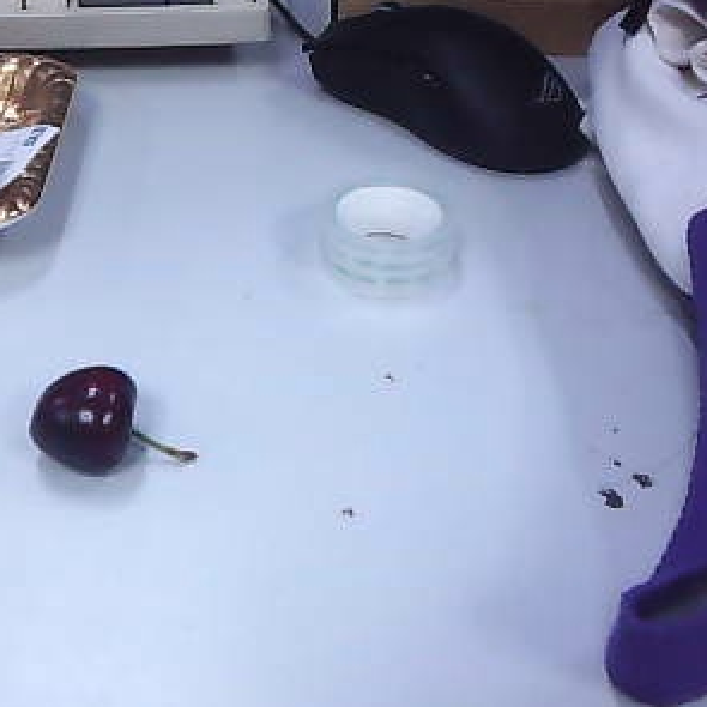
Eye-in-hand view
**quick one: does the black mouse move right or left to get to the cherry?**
Left

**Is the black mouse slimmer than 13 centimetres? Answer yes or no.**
Yes

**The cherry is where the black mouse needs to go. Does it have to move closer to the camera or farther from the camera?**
Closer

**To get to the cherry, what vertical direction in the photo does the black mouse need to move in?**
Down

